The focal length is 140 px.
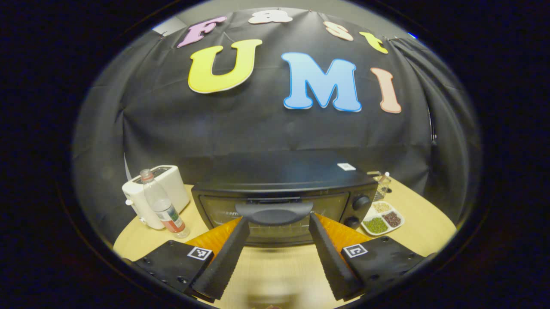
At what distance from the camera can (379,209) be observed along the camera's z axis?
0.33 m

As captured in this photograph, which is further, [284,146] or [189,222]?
[284,146]

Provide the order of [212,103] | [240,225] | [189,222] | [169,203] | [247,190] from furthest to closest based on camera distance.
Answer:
[212,103]
[189,222]
[169,203]
[247,190]
[240,225]

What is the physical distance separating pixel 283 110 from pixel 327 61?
367mm

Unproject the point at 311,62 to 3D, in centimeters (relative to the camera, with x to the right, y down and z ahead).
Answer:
(15.9, -47.0, 45.3)

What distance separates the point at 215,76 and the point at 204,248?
24.71 inches

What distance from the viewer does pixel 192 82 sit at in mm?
438

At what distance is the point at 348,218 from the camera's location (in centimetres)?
23.1

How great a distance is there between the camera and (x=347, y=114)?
1.677 feet

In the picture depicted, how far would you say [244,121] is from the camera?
1.673 feet

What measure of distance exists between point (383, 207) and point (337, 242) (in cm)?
41.8

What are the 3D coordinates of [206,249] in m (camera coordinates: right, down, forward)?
(-0.049, 0.075, 0.067)

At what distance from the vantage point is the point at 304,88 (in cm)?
48.4

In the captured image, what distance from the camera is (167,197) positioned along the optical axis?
0.25 meters

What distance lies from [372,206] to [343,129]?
0.37m

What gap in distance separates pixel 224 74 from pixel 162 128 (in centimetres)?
40.6

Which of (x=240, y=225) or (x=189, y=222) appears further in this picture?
(x=189, y=222)

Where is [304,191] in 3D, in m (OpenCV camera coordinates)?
(0.045, 0.060, 0.204)

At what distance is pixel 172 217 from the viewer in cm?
24.4

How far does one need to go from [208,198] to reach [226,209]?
1.52 inches

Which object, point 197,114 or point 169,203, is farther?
point 197,114

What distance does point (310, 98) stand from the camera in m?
0.49

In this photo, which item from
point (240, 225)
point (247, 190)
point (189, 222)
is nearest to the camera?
point (240, 225)
